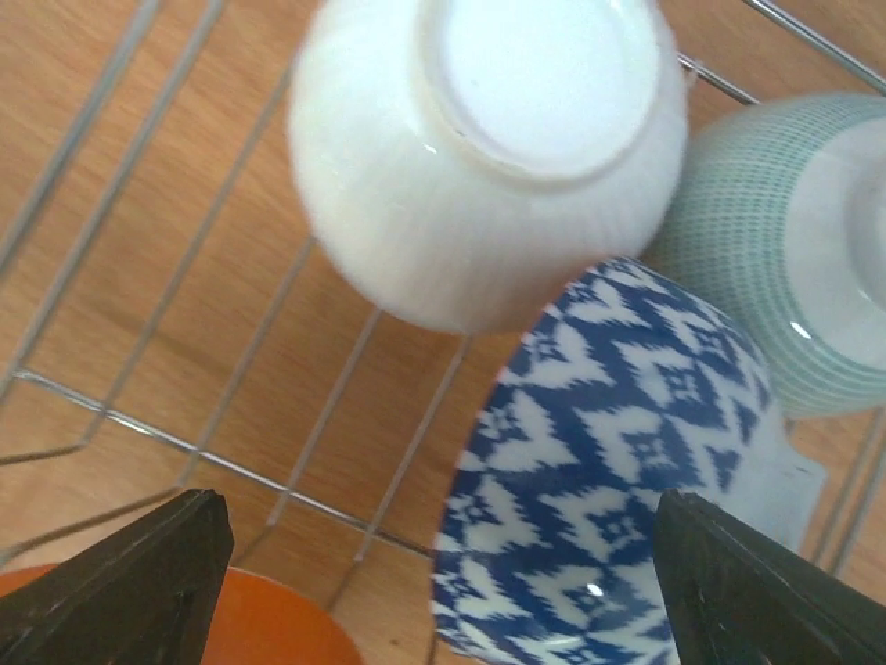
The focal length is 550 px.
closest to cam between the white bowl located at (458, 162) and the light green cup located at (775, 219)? white bowl
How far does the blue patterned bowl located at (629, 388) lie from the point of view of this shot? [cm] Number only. 10.3
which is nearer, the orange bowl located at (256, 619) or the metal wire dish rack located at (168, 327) orange bowl
